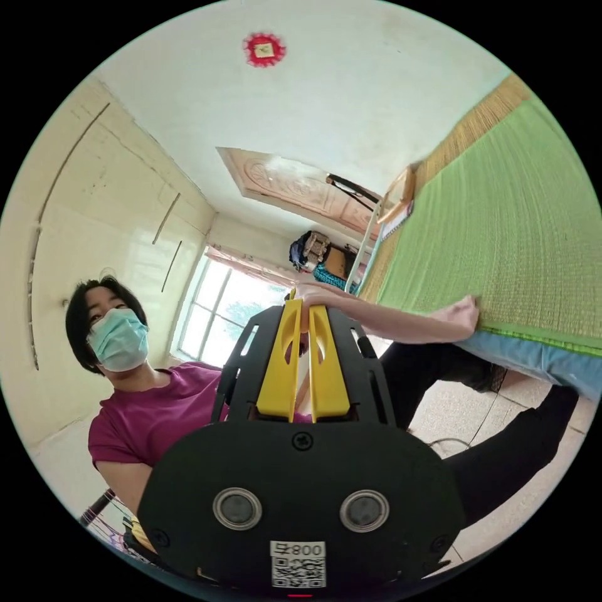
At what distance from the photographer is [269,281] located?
404.7 cm

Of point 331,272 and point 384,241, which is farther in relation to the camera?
point 331,272

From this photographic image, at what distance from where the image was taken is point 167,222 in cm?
265.4

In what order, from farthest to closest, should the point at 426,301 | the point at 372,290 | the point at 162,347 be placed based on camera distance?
1. the point at 162,347
2. the point at 372,290
3. the point at 426,301

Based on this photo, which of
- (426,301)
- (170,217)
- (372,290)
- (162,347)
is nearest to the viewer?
(426,301)

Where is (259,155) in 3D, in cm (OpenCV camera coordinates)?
(-56.6, -195.0, 174.0)

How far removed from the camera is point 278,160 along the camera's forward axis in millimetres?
1762

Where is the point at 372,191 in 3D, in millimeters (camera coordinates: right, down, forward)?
(768, -1274, 1627)

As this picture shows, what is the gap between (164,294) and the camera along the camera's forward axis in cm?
342.5

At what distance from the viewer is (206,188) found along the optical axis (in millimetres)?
2852

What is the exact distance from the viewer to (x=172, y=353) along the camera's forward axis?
4213 millimetres

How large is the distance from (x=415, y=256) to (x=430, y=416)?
1174 mm

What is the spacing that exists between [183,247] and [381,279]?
13.838 feet

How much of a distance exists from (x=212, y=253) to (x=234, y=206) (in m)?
1.337

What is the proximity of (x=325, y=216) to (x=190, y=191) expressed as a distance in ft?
9.476

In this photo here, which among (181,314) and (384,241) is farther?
(181,314)

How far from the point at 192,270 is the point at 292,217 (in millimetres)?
2972

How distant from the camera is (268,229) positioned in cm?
406.7

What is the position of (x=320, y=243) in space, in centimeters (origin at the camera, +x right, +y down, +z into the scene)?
(33.4, -118.4, 319.1)

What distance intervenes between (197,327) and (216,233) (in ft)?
8.675

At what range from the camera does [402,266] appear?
0.994 metres

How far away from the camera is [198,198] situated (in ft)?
10.225

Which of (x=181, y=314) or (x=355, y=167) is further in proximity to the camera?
(x=181, y=314)
